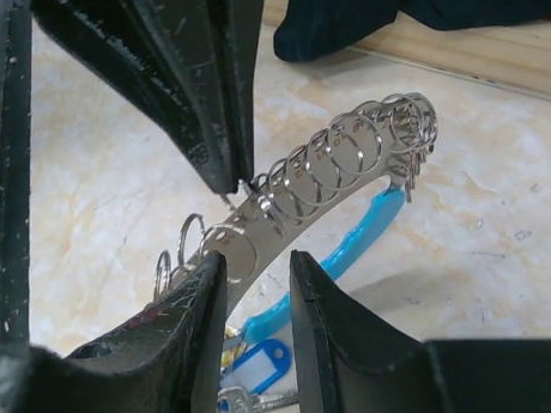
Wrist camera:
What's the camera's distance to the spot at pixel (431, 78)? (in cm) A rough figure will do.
37 centimeters
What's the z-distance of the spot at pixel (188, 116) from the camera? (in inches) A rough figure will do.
5 inches
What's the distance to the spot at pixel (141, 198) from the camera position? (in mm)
347 millimeters
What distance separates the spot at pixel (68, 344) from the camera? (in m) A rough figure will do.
0.29 meters
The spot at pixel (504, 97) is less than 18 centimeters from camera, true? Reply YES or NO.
NO
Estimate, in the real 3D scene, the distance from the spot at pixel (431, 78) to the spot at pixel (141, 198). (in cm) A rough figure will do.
24 centimeters
